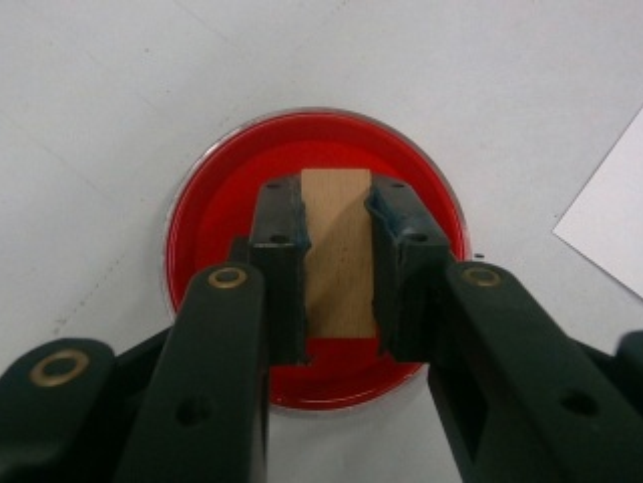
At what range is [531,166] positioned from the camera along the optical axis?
5.18 inches

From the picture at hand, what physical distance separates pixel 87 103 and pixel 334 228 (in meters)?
0.086

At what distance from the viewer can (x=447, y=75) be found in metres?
0.134

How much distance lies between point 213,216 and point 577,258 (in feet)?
0.342

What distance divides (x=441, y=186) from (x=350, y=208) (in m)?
0.029

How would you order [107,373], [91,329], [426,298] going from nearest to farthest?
1. [107,373]
2. [426,298]
3. [91,329]

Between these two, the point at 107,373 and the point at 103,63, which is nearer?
the point at 107,373

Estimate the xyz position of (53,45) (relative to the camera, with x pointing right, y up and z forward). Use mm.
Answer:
(-81, 59, 128)

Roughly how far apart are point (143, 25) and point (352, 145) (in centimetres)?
7.6

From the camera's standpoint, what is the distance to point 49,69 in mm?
127

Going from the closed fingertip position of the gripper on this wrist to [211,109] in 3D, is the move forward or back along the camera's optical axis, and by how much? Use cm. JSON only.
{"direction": "forward", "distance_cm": 2.1}

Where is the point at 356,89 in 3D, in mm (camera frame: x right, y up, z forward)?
(11, 46, 132)

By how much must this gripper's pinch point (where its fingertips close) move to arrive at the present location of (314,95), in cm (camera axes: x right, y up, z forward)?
(-0.4, 3.9, 2.3)

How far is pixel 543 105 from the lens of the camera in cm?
13.4

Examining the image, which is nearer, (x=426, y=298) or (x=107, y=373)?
(x=107, y=373)

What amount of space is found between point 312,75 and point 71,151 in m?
0.074

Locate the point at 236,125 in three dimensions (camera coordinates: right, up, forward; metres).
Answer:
(-0.025, 0.034, 0.128)

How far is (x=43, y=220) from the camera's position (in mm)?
121

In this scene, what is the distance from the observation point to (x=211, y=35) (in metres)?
0.132

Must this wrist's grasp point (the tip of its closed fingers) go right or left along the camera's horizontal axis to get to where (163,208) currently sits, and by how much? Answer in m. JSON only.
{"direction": "left", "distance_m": 0.047}

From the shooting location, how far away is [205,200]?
111mm

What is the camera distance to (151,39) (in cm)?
13.1

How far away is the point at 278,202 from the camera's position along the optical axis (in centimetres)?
9.4

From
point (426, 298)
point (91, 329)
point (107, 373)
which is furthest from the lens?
point (91, 329)

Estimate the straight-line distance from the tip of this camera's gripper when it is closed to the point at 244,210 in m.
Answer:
0.023

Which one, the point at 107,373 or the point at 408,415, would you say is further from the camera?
the point at 408,415
